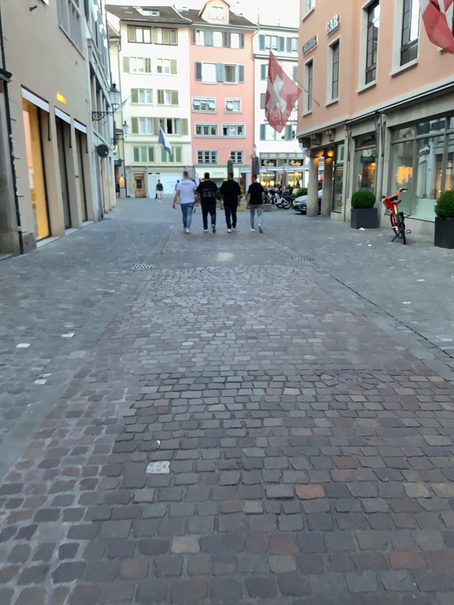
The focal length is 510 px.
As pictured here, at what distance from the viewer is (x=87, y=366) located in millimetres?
3801

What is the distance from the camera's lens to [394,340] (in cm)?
429

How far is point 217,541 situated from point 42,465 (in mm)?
1032

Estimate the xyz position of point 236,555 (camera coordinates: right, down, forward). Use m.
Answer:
(0.04, 0.91, 1.77)

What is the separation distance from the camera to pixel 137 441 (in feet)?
8.60

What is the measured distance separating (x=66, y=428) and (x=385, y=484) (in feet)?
5.57

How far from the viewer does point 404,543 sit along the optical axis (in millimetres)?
1825

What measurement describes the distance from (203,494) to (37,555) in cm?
67

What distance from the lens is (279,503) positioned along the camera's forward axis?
206 cm

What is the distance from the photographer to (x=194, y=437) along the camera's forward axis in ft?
8.69

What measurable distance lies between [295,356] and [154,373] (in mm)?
1098

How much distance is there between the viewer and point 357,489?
2.16 metres

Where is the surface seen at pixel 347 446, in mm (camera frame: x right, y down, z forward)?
(605, 751, 2520)

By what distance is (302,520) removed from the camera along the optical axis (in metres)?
1.96

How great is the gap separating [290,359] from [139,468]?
5.80 feet

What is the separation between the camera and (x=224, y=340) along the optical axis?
171 inches

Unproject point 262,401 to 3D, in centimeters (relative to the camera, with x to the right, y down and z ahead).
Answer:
(22, 64, 308)

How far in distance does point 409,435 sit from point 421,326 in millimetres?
2286
